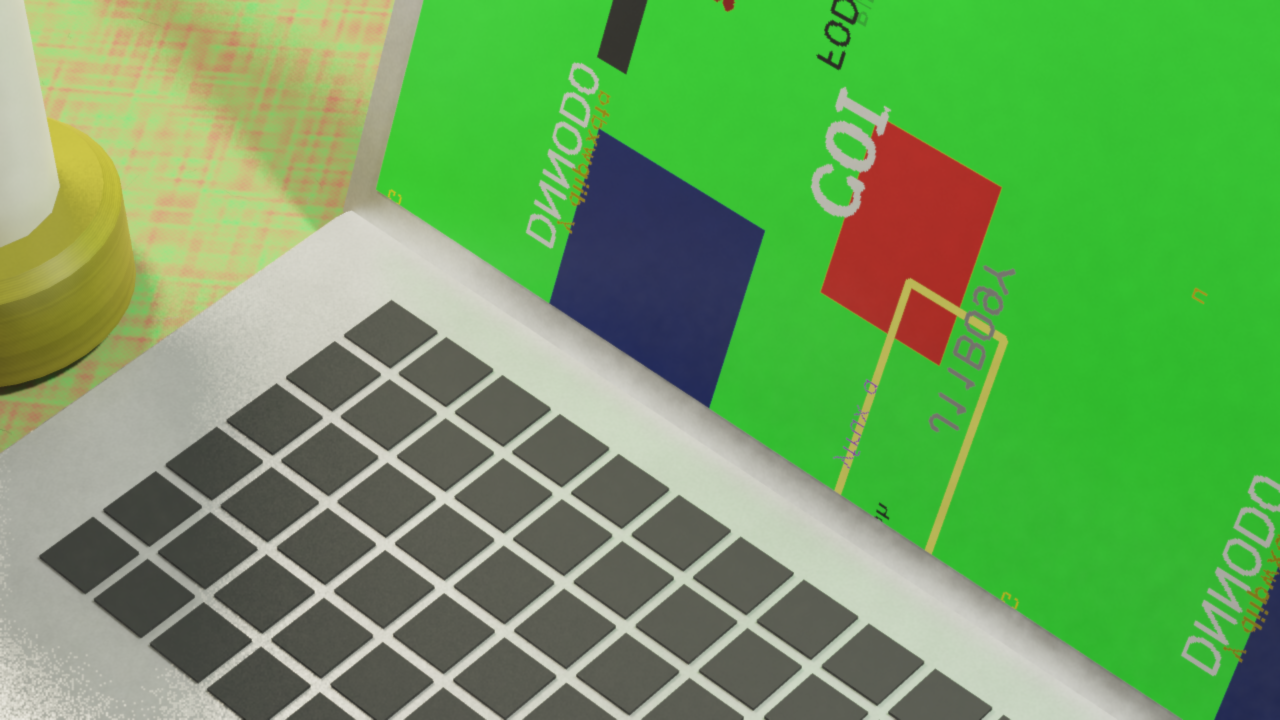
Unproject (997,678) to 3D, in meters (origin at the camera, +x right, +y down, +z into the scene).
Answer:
(0.078, 0.069, 0.721)

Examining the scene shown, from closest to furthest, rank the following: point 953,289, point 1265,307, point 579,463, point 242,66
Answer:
point 1265,307 < point 953,289 < point 579,463 < point 242,66

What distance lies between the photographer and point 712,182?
75.2cm

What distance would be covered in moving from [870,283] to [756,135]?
1.70 inches

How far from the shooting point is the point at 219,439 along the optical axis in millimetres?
774

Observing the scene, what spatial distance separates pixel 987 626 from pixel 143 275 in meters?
0.239

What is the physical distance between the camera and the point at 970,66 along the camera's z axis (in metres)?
0.701

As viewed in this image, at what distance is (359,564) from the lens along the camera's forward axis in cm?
74.7

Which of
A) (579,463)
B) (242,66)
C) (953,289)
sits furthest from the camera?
(242,66)

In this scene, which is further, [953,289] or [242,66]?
[242,66]

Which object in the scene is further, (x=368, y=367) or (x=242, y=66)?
(x=242, y=66)

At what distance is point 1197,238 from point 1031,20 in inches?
2.28

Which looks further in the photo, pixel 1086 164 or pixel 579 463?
pixel 579 463

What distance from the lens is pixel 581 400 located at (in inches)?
30.78

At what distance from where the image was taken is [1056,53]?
687mm

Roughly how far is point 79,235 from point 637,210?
13.5 cm

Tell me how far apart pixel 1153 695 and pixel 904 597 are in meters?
0.063

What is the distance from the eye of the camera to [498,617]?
735 mm

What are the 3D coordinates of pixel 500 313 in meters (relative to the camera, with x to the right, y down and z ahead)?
(-0.034, -0.011, 0.803)

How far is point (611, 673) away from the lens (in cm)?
72.3

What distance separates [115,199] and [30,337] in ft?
0.132

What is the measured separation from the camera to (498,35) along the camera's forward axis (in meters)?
0.785

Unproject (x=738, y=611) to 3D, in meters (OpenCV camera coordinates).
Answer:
(0.022, 0.056, 0.736)
